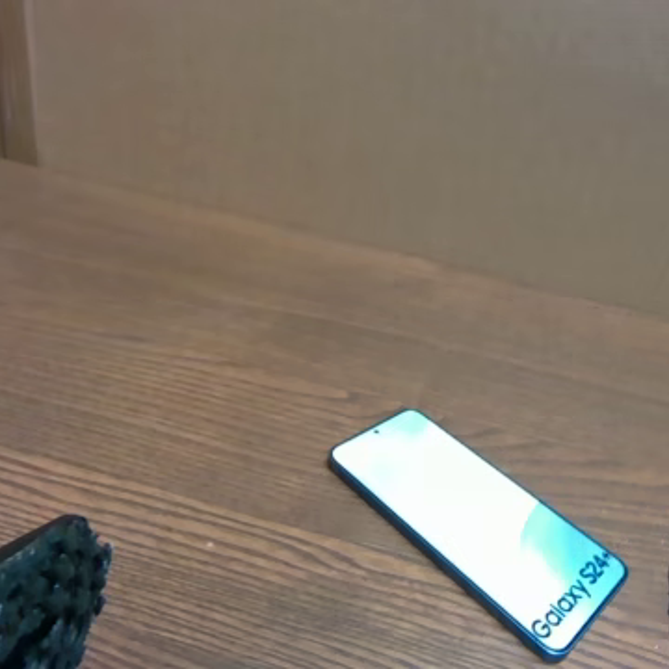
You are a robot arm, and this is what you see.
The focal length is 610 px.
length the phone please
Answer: 15.5 centimeters
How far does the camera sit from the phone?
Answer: 29.4 centimeters
